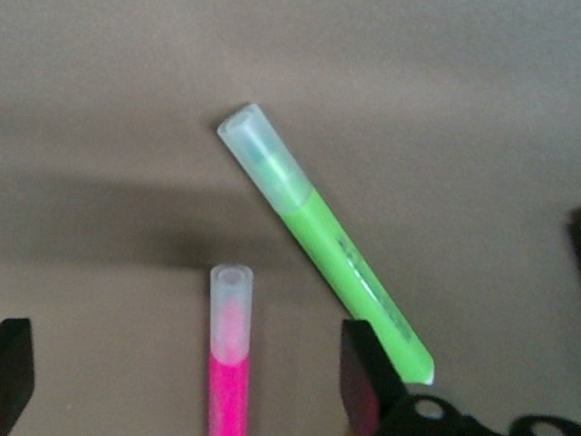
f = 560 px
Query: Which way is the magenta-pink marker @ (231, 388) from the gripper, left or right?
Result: right
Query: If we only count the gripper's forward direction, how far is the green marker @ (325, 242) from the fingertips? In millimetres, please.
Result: 35mm
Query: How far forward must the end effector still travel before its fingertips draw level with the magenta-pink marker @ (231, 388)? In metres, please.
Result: 0.055m
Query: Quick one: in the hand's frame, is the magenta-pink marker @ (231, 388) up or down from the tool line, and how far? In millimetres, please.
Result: 40mm down
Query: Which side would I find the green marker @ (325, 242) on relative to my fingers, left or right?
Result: right
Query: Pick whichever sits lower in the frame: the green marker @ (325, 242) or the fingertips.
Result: the fingertips
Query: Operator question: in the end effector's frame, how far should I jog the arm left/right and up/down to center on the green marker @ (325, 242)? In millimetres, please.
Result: 47mm right and 26mm up
